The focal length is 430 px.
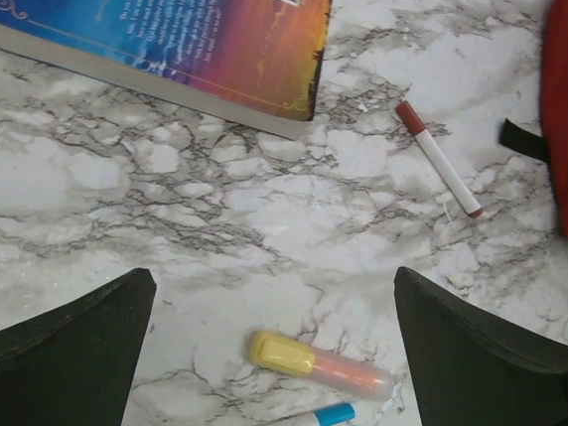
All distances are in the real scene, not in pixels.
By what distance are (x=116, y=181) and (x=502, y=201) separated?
0.341 metres

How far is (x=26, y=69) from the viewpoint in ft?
0.933

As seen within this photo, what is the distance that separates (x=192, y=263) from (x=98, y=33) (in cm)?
15.9

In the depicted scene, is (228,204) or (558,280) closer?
(228,204)

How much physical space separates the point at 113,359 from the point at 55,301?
0.603ft

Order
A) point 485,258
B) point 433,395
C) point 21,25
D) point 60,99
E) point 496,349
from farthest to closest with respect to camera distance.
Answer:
point 485,258
point 60,99
point 21,25
point 433,395
point 496,349

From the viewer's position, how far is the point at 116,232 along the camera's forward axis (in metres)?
0.288

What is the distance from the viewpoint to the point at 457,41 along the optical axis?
0.412m

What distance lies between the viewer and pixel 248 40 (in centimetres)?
30.7

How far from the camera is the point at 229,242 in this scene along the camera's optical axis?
312 millimetres

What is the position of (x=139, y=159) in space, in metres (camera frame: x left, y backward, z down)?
(0.100, -0.300, -0.037)

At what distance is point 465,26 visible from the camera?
418 mm

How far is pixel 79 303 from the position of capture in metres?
0.109

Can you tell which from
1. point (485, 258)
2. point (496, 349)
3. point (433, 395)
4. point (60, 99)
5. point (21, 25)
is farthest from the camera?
point (485, 258)

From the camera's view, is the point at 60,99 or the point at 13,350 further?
the point at 60,99

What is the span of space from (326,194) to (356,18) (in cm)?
16.1

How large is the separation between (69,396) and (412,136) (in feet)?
1.132

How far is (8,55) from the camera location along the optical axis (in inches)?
11.10

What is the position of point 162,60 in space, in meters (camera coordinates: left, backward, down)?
(0.079, -0.283, -0.099)

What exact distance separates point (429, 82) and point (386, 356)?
247 mm

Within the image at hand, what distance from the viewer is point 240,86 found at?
29.7cm

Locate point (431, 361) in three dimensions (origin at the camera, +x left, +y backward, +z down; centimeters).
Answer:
(-3.8, -11.0, 3.9)

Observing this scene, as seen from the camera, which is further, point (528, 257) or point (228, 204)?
point (528, 257)
